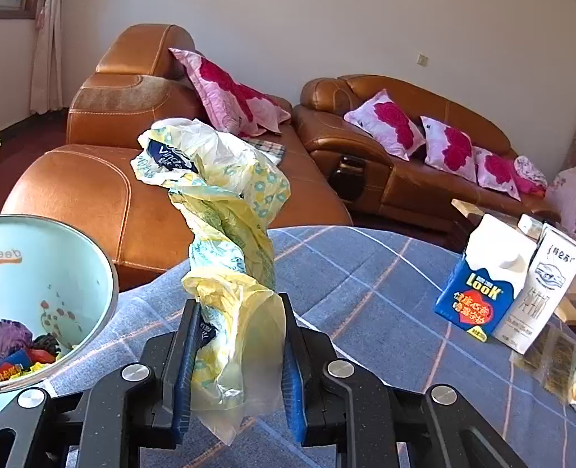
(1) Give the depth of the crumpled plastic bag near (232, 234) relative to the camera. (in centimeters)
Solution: Approximately 12.2 centimeters
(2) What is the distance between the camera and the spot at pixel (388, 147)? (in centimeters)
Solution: Approximately 200.2 centimeters
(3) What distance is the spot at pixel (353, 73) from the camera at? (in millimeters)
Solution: Approximately 2419 millimeters
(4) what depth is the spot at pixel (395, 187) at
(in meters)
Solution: Approximately 1.852 meters
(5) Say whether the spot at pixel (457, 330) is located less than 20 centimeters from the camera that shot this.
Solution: No
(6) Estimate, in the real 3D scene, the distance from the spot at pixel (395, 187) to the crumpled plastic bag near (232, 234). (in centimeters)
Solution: Approximately 185.4 centimeters
